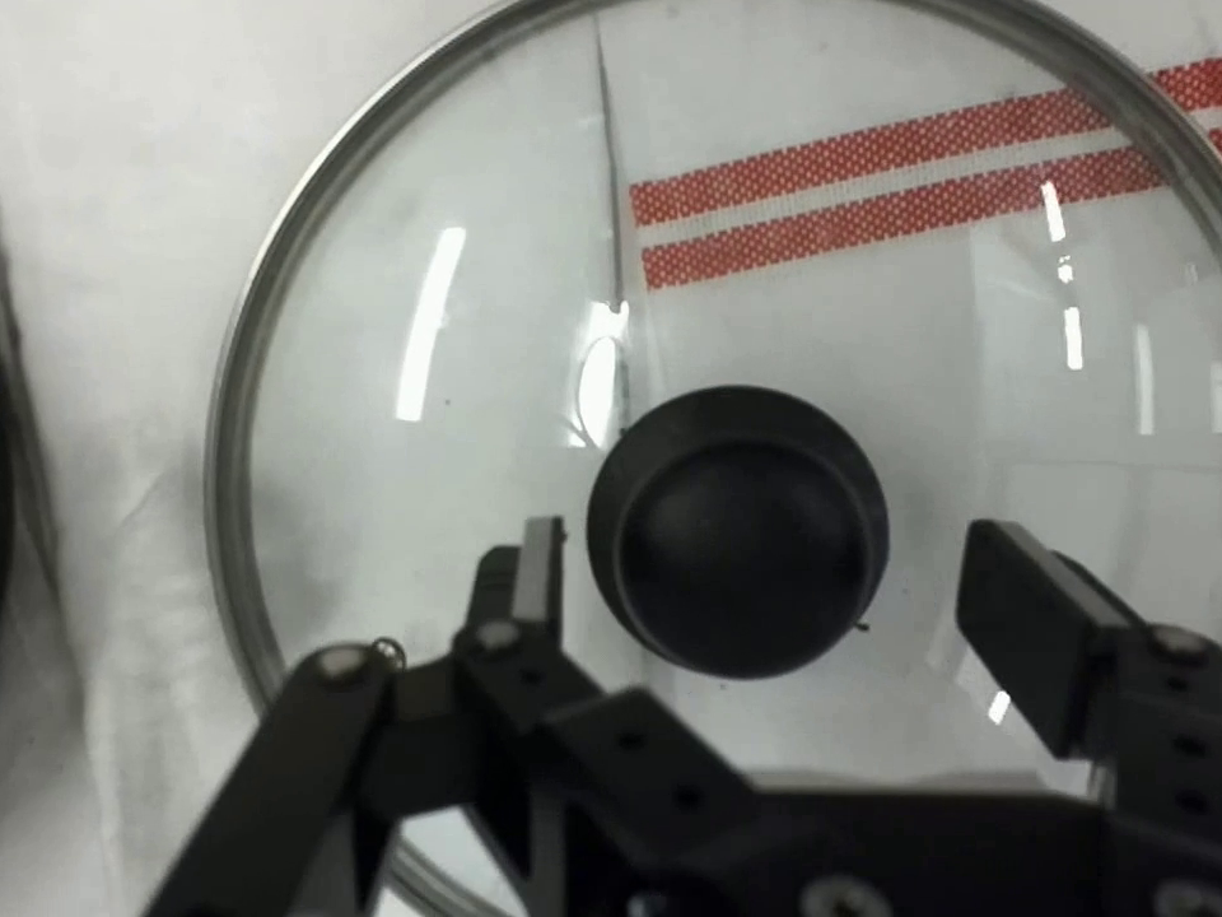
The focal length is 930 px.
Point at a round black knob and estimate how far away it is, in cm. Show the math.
Position in the image: (737, 511)
Opposite edges: (598, 479), (876, 584)
Size in the image = sqrt((876 - 598)^2 + (584 - 479)^2) = 297 px
True size ≈ 5.7 cm
Distance from the camera = focal length * true size / size in the image = 930 * 5.7 / 297 = 17.8 cm
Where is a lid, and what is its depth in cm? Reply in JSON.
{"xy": [788, 205], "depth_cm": 21.4}
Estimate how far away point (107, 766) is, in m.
0.249
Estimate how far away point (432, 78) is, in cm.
21.7
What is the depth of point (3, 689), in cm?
25.1
